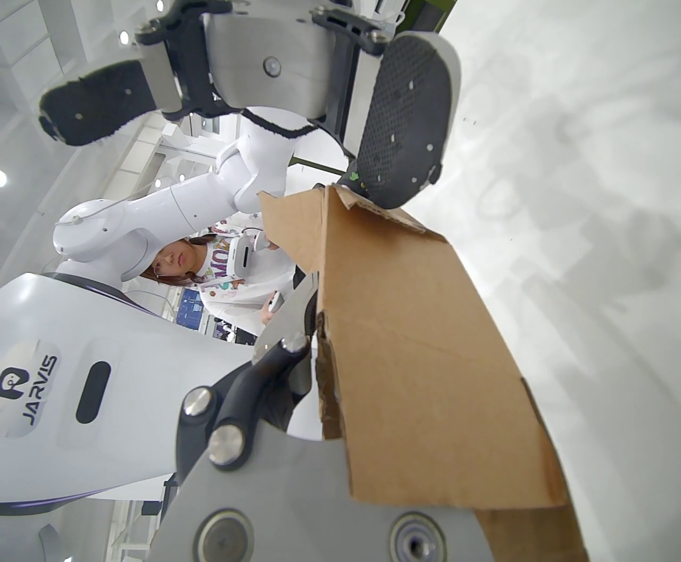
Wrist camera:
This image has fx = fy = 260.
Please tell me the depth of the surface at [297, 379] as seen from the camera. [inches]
3.1in
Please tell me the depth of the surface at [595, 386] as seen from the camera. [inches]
6.2in
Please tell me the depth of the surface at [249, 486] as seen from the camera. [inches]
2.0in
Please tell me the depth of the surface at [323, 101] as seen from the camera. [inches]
4.7in
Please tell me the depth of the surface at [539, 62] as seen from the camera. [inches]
8.5in
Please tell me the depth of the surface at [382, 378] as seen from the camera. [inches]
2.4in
